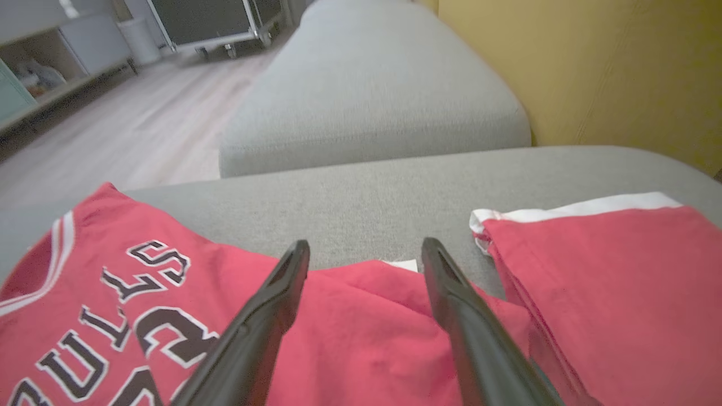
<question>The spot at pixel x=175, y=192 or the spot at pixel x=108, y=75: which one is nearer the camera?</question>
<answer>The spot at pixel x=175, y=192</answer>
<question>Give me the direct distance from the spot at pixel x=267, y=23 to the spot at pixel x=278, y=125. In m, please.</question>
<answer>About 2.37m</answer>
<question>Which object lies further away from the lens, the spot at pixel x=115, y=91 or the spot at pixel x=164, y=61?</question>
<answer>The spot at pixel x=164, y=61</answer>
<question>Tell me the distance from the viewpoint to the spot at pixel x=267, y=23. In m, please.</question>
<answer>About 2.22m</answer>
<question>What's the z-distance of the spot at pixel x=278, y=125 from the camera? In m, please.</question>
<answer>About 0.47m</answer>
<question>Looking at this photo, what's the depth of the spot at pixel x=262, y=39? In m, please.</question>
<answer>About 2.12m</answer>
